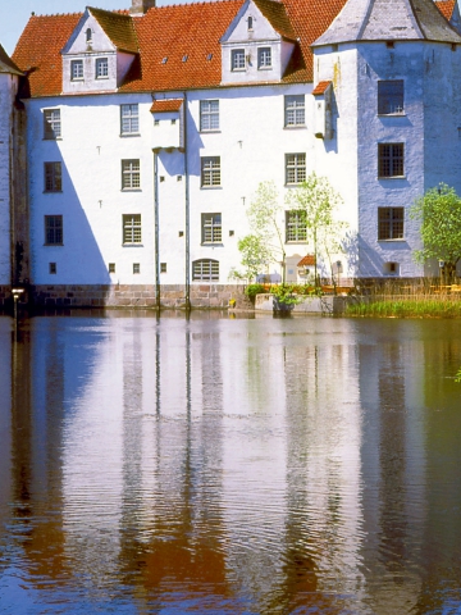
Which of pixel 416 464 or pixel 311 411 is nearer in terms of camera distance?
pixel 416 464

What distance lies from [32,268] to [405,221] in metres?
19.0

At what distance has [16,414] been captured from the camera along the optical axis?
775 inches

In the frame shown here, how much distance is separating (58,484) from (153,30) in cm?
5298

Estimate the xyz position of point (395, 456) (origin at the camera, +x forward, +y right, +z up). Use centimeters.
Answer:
(1557, 192, -174)

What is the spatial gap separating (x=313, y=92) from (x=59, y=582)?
159ft

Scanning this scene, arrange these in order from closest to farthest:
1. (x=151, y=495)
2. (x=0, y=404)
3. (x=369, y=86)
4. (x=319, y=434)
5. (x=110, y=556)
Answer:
(x=110, y=556) → (x=151, y=495) → (x=319, y=434) → (x=0, y=404) → (x=369, y=86)

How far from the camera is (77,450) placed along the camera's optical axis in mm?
16174

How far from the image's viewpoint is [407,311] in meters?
48.4

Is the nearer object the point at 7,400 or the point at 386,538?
the point at 386,538

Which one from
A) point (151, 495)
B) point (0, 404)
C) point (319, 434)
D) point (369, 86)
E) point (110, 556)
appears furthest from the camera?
point (369, 86)

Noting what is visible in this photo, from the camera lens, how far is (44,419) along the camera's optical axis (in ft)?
62.8

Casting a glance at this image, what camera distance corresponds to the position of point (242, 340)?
3701cm

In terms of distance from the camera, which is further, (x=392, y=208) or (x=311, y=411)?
(x=392, y=208)

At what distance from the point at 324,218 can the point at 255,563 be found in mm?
46146

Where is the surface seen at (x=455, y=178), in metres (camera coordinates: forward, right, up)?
(56.95, 9.66, 5.53)

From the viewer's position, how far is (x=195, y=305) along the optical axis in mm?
60669

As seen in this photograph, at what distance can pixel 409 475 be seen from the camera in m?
14.3

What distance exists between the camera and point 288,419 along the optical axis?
18982 millimetres

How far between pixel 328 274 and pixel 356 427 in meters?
39.1

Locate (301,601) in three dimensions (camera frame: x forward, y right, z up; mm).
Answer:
(9466, 501, -2068)

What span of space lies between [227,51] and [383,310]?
16.5 meters

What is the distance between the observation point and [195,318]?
52305 millimetres
